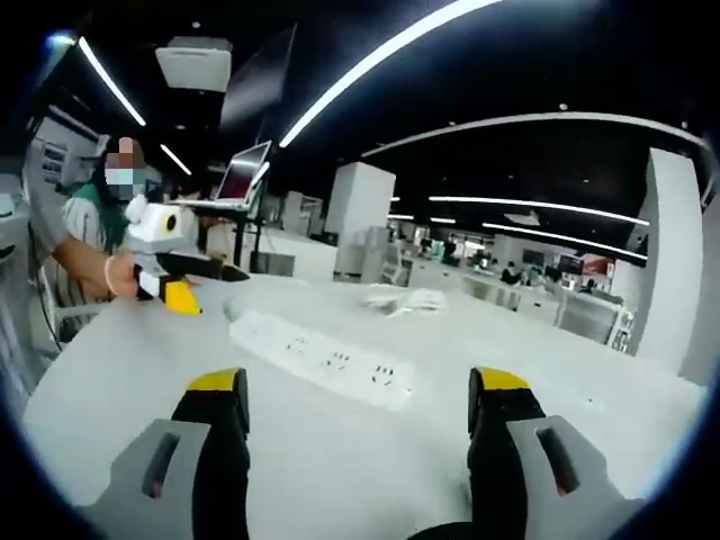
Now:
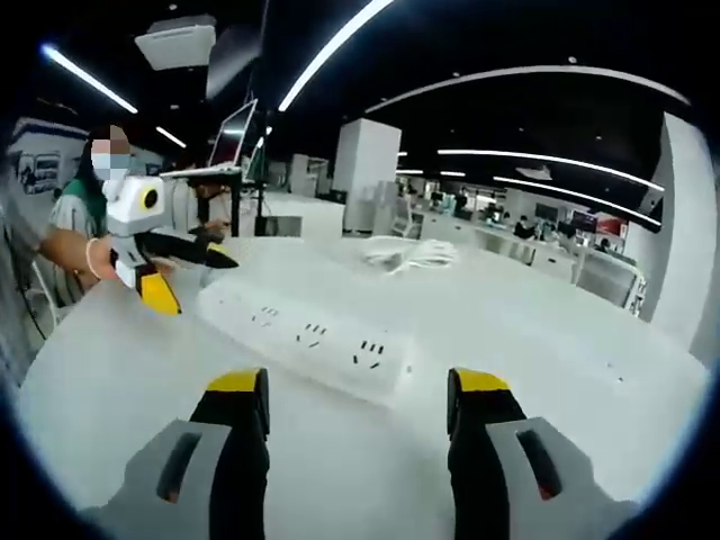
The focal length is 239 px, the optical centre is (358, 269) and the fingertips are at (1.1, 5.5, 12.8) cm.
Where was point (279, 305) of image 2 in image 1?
[292, 330]
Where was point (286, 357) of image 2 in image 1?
[303, 372]
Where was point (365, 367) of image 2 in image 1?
[380, 384]
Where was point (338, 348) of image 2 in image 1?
[354, 369]
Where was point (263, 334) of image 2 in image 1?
[279, 351]
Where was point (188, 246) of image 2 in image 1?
[203, 265]
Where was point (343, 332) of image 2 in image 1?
[357, 359]
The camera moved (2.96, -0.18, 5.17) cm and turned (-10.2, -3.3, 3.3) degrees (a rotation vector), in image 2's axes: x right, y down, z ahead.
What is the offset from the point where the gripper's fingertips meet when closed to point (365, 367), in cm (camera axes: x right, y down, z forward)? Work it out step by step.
Same point in image 1: (380, 384)
Lens distortion: too large to triangulate
Depth ≈ 15.0 cm
Right of the camera ≈ 0.5 cm
Down from the camera ≈ 6.6 cm
From the fingertips = (right, down, depth) − fingertips = (0.5, 6.6, 15.0) − (1.1, 5.5, 12.8) = (-0.6, 1.1, 2.2) cm
If I closed now, would that point be between the fingertips? no
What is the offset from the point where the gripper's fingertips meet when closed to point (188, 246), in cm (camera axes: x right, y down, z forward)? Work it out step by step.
Same point in image 1: (203, 265)
Lens distortion: too large to triangulate
Depth ≈ 24.6 cm
Right of the camera ≈ -21.5 cm
Down from the camera ≈ -2.8 cm
From the fingertips = (right, down, depth) − fingertips = (-21.5, -2.8, 24.6) − (1.1, 5.5, 12.8) = (-22.6, -8.3, 11.8) cm
If I closed now, would that point be between the fingertips? no
